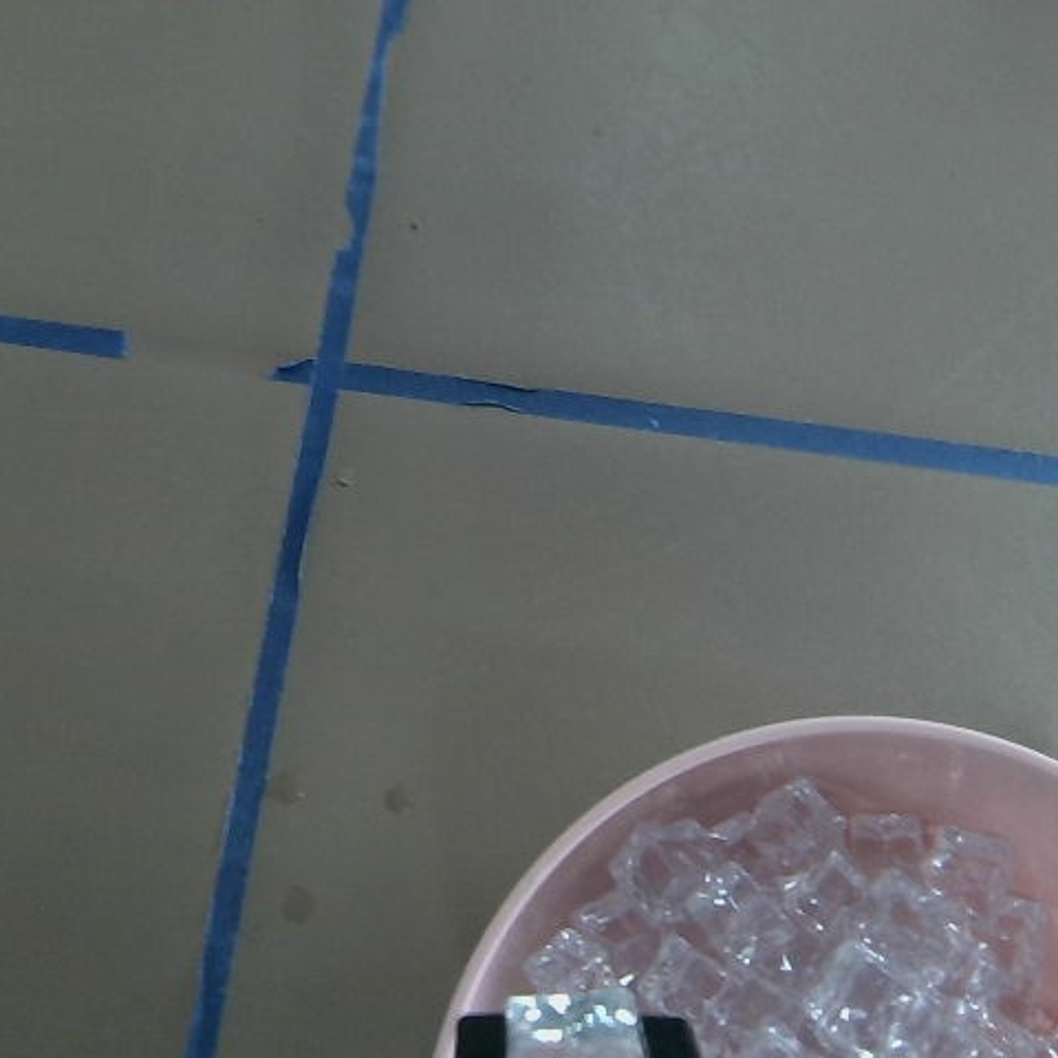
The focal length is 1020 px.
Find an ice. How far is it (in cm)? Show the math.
Pixel: (884, 843)
Endpoints: (849, 844), (922, 844)
Size in the image = 922 − 849 = 73 px
True size ≈ 2.1 cm
Depth = focal length × true size / size in the image = 1020 × 2.1 / 73 = 29.3 cm
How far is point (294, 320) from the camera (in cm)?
35.9
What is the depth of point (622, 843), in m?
0.287
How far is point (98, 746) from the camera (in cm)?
33.5
